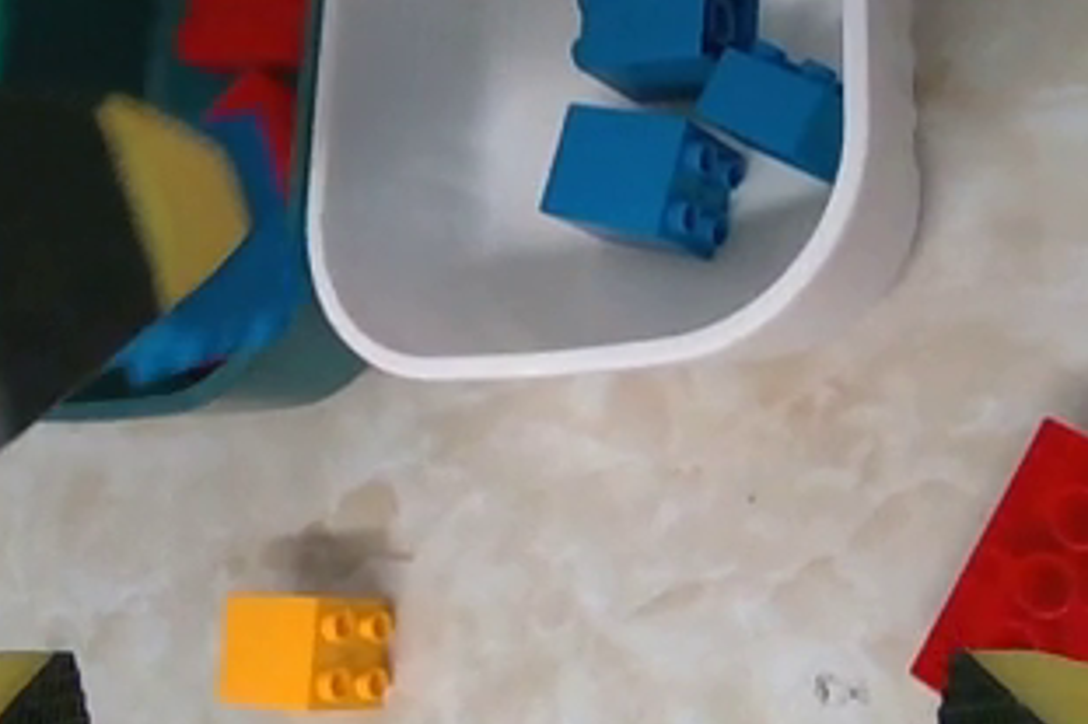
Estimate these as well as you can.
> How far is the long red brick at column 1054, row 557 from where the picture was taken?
around 0.29 m
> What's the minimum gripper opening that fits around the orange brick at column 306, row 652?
around 0.03 m
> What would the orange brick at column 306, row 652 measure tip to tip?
around 0.05 m
